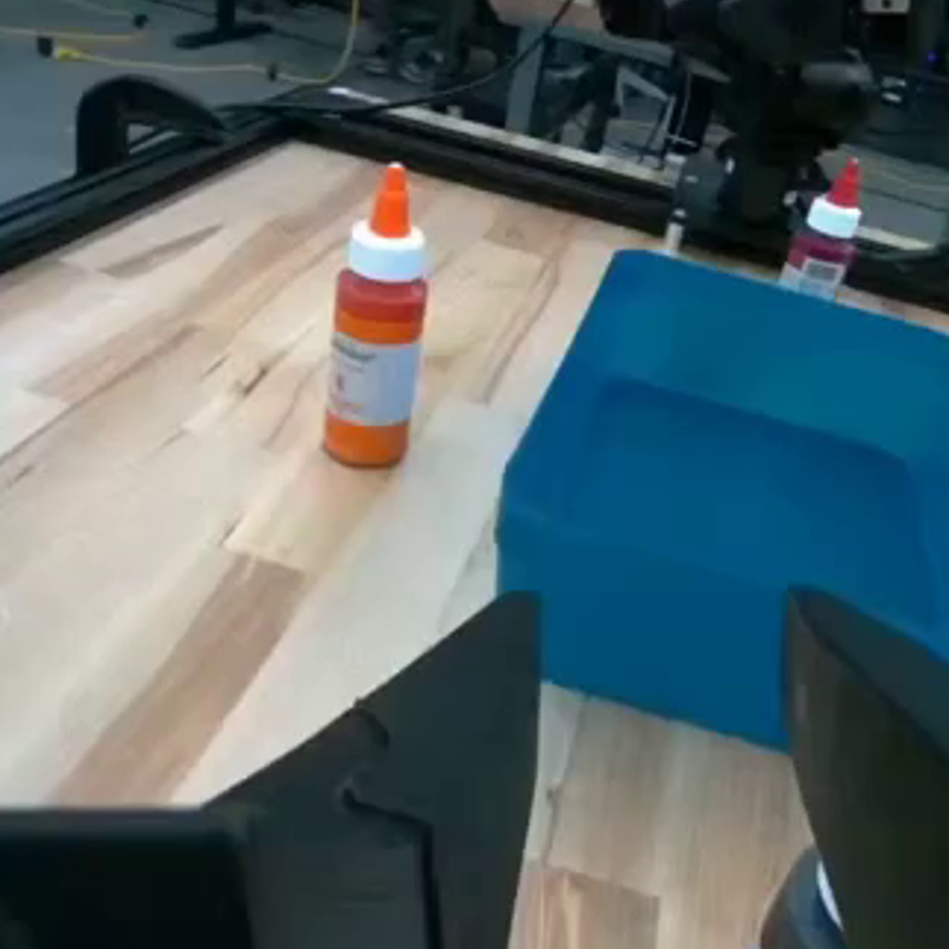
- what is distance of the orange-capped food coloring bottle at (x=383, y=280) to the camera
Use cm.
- 35.1 centimeters
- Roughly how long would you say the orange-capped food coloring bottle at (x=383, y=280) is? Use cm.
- 12.0 centimeters
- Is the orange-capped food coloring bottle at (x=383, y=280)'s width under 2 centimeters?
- no
